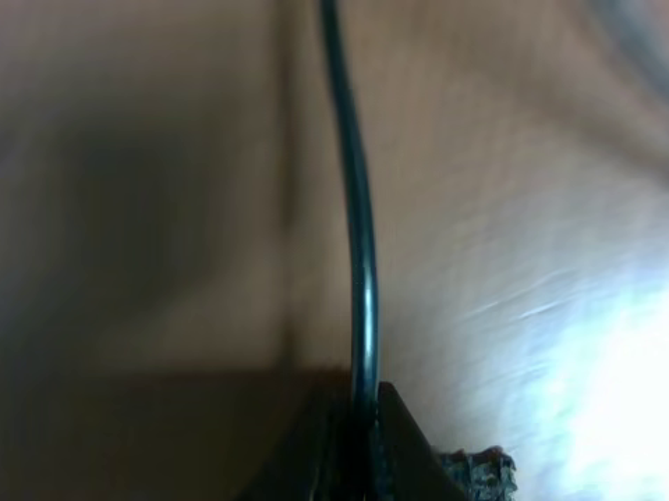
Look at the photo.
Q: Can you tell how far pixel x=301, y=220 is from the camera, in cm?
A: The camera is 10.2 cm from pixel x=301, y=220.
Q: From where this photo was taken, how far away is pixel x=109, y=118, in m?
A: About 0.109 m from the camera.
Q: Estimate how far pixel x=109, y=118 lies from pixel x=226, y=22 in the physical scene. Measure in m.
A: It's about 0.036 m.
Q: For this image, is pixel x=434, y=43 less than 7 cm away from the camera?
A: No
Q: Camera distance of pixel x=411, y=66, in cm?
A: The depth is 10.2 cm.
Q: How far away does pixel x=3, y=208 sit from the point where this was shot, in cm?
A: The camera is 11.1 cm from pixel x=3, y=208.
